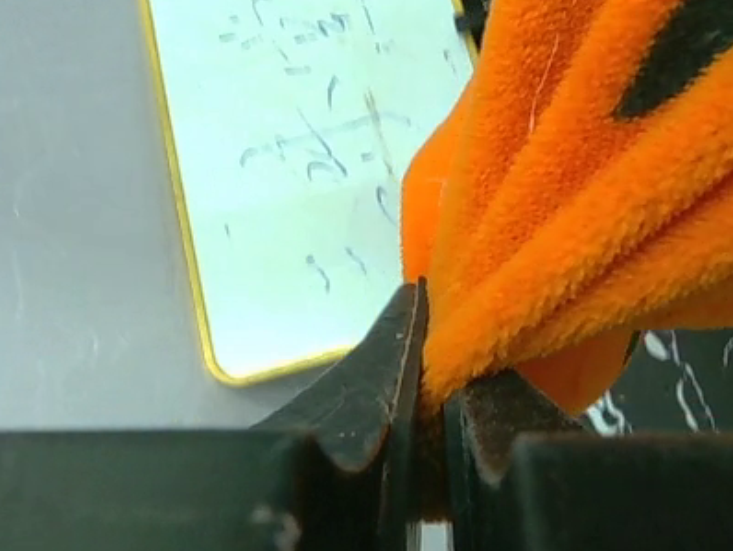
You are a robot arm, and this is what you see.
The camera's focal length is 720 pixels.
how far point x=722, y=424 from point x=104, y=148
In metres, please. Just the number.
0.390
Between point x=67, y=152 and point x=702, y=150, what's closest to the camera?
point x=702, y=150
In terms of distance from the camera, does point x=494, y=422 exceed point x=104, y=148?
no
